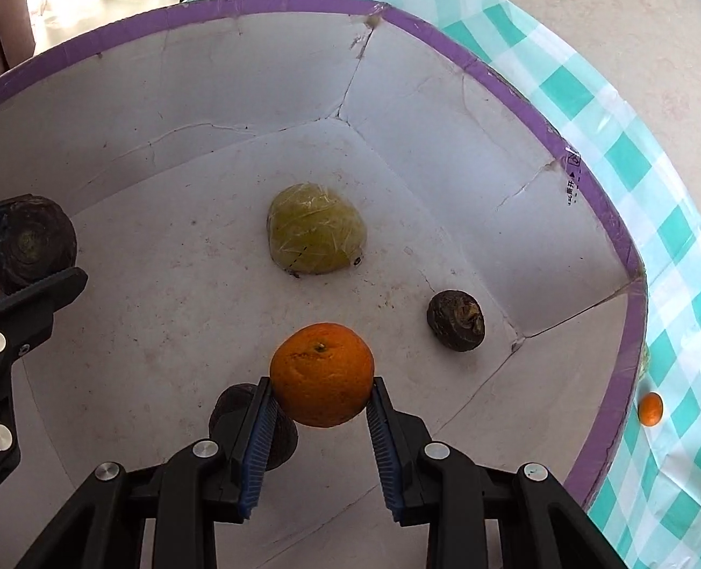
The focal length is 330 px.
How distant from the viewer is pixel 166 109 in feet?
0.524

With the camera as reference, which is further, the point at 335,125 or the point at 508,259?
the point at 335,125

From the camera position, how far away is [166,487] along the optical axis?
0.056 metres

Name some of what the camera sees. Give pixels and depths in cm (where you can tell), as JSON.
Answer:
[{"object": "wrapped yellow-green fruit", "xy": [316, 236], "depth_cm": 17.9}, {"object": "small orange", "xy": [651, 410]}, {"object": "teal checked tablecloth", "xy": [685, 251]}]

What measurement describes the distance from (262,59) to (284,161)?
0.259ft

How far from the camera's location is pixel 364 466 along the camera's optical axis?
158mm

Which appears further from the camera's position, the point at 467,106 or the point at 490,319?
the point at 490,319

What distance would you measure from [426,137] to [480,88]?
0.058 metres

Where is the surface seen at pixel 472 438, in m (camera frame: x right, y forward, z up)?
(0.065, 0.151, -0.078)

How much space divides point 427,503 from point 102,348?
0.169m

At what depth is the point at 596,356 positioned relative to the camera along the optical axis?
0.125 metres

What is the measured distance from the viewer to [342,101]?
251 mm

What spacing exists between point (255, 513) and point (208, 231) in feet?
0.533

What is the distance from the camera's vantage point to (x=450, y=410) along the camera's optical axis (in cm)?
18.7

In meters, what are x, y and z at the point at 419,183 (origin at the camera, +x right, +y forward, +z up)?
(0.053, 0.244, 0.078)

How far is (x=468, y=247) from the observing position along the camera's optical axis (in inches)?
9.28

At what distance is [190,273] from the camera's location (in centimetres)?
17.3

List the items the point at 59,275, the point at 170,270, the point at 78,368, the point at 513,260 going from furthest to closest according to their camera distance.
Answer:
the point at 513,260 → the point at 170,270 → the point at 78,368 → the point at 59,275
